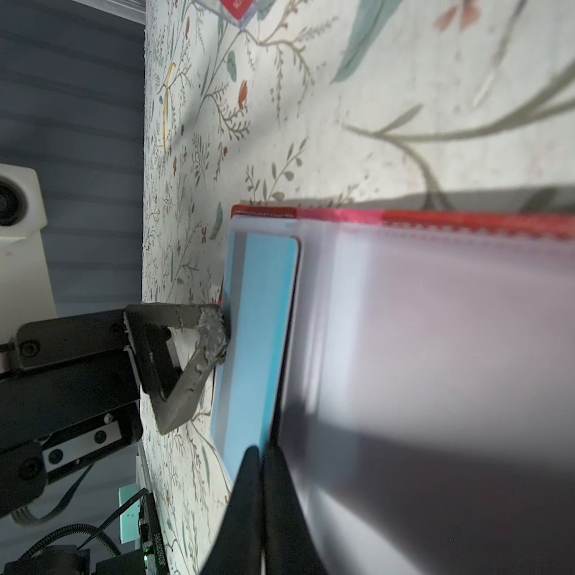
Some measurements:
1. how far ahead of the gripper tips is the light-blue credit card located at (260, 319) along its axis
About 3.7 centimetres.
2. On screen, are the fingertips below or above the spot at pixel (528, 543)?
Above.
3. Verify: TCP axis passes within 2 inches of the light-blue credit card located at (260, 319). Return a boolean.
true
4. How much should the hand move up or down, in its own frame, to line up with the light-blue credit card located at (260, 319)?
2.3 centimetres up.
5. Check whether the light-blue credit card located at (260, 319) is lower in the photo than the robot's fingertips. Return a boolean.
False.
